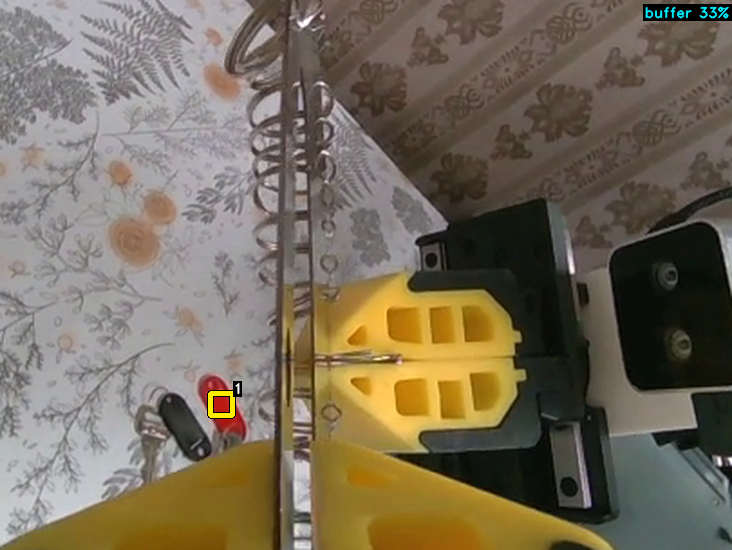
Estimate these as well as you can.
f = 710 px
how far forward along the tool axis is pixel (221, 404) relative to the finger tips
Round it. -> 30 cm.
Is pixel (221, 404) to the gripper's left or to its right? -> Left.
